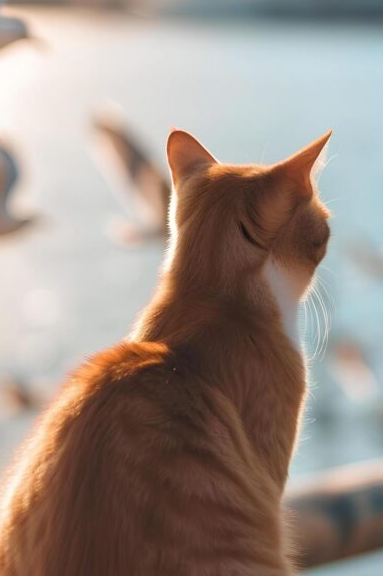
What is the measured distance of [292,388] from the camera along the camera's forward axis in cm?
108

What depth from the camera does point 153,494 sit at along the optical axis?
89 centimetres

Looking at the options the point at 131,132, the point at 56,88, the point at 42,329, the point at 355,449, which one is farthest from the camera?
the point at 56,88

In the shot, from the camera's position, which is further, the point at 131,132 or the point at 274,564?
the point at 131,132

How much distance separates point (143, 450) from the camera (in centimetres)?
91

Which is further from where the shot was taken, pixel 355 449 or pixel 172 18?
pixel 172 18

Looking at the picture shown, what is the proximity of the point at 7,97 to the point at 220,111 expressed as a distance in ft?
13.0

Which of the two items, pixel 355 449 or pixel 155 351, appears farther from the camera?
pixel 355 449

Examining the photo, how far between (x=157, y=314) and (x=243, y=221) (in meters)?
0.13

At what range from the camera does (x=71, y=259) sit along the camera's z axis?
9830 millimetres

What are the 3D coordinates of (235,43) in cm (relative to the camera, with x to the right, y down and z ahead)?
(71, -392, 1808)

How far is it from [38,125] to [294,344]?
527 inches

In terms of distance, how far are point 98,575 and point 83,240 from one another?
9.50 metres

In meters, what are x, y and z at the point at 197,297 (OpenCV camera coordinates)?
(0.01, 0.01, 1.08)

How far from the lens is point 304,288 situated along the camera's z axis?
120 centimetres

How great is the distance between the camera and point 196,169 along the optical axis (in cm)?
121

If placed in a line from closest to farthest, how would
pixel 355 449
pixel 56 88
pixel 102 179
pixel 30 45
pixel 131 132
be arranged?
pixel 30 45 → pixel 131 132 → pixel 355 449 → pixel 102 179 → pixel 56 88

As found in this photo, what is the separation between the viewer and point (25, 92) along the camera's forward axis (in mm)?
16066

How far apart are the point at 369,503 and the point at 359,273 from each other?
5026mm

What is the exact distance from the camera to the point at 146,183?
3399mm

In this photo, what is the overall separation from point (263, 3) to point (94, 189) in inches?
255

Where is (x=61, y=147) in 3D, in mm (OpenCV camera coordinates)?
(-1525, -1644, 13278)

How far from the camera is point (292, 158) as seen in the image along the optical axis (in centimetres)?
111
